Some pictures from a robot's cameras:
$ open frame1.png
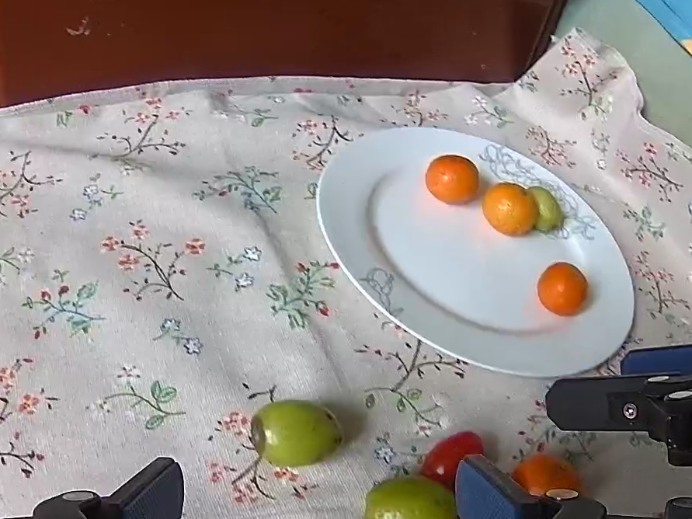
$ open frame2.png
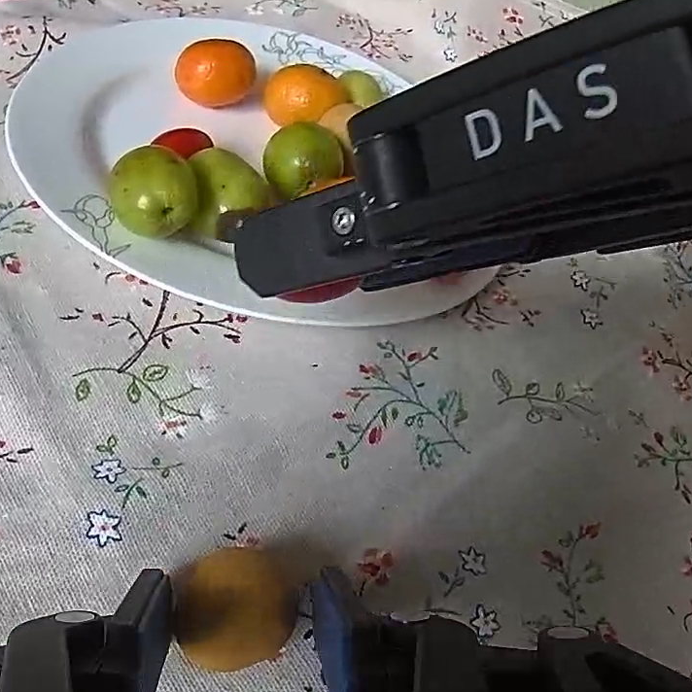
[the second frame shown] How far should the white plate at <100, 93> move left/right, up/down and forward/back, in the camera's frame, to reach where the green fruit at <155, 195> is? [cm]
3.4cm right, 6.8cm down and 7.0cm back
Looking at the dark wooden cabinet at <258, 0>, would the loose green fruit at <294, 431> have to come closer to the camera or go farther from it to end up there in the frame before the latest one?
farther
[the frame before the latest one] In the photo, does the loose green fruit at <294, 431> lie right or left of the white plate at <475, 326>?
left
